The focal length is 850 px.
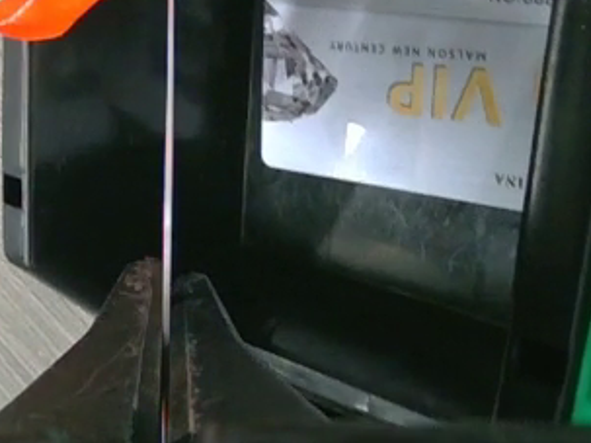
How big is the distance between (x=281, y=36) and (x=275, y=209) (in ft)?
0.155

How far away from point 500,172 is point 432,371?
0.158 feet

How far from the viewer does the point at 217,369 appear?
0.093 metres

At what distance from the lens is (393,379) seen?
19.9cm

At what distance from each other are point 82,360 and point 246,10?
14.0cm

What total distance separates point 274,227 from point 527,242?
4.73 inches

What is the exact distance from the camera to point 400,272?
215 mm

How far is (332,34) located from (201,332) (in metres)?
0.116

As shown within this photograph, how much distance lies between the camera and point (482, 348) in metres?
0.202

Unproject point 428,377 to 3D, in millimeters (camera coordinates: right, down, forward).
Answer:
(29, 35, 200)

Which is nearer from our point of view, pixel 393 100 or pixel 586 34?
pixel 586 34

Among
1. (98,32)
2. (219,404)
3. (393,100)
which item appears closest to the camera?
(219,404)

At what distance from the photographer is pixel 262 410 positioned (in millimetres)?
84

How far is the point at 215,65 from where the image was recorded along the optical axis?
21.3 centimetres

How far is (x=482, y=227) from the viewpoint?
199 mm

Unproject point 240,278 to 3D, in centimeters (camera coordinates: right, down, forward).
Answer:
(-1.6, 1.5, 23.2)

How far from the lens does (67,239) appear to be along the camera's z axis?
0.608 ft

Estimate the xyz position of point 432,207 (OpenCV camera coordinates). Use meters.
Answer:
(0.031, -0.003, 0.205)

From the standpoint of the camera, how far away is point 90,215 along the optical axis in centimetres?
18.9

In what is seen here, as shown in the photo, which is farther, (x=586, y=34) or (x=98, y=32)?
(x=98, y=32)

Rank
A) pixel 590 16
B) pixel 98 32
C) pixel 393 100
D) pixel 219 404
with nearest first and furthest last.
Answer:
pixel 219 404
pixel 590 16
pixel 98 32
pixel 393 100

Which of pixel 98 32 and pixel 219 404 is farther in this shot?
pixel 98 32

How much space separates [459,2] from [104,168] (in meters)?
0.086
